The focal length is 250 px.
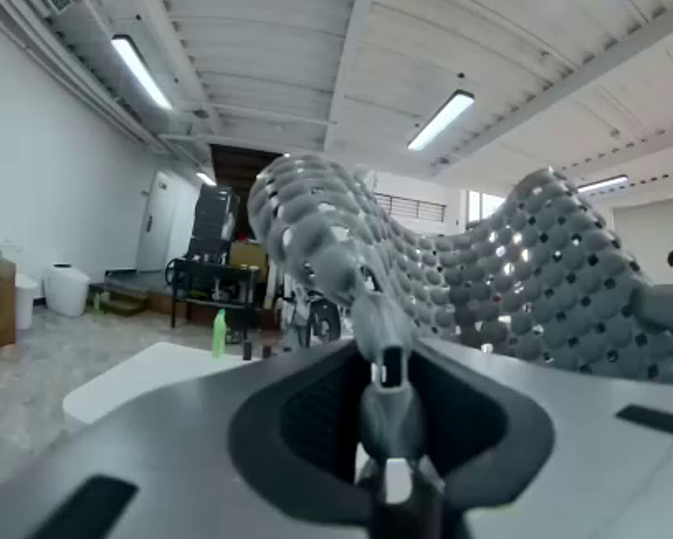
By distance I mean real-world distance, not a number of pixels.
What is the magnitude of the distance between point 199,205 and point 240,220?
82.5 cm

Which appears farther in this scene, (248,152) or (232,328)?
(248,152)

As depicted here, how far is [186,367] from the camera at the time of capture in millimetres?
1023

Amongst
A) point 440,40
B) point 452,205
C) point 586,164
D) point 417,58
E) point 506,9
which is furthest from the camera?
point 452,205

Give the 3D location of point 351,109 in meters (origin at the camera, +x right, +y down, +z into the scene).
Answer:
(0.113, -1.799, 2.456)

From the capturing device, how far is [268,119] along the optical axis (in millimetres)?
2985

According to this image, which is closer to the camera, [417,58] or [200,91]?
[417,58]

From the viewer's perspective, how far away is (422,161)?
11.670 feet

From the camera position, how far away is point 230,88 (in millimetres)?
2268

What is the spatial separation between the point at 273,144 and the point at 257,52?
5.244ft

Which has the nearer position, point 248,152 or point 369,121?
point 369,121

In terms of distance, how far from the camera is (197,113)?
2.301m

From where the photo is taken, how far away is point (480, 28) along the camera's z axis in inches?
40.36

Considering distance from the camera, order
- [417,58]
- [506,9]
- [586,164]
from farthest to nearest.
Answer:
[586,164] > [417,58] > [506,9]

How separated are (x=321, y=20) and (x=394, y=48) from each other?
2.026ft

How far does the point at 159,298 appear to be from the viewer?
3347 mm

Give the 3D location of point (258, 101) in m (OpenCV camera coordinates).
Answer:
(-0.989, -1.893, 2.490)

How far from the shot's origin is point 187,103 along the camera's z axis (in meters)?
2.374

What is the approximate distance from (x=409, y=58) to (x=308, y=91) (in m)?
1.147

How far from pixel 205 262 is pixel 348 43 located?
3.016 meters

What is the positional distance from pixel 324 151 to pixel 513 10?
9.353 feet

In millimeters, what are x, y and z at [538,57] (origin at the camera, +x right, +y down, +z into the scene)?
(1518, -1601, 1064)

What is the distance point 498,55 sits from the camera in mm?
1202
